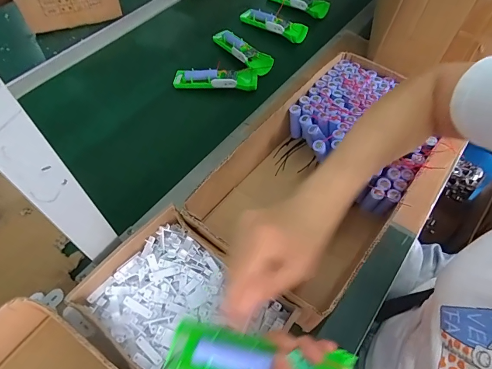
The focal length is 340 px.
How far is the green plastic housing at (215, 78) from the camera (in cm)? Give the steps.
Endpoints: (173, 80), (257, 79)
Physical size: about 16.6 cm
Apparent size = sqrt((257 - 173)^2 + (80 - 79)^2) = 84 px
Distance from the camera = focal length * physical size / apparent size = 340 * 16.6 / 84 = 67.2 cm
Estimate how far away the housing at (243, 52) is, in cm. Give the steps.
Endpoints: (219, 32), (270, 70)
Physical size: about 13.5 cm
Apparent size = sqrt((270 - 219)^2 + (70 - 32)^2) = 64 px
Distance from the camera = focal length * physical size / apparent size = 340 * 13.5 / 64 = 71.7 cm
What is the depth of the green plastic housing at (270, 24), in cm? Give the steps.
Endpoints: (244, 11), (305, 37)
Physical size: about 15.2 cm
Apparent size = sqrt((305 - 244)^2 + (37 - 11)^2) = 66 px
Distance from the camera = focal length * physical size / apparent size = 340 * 15.2 / 66 = 78.3 cm
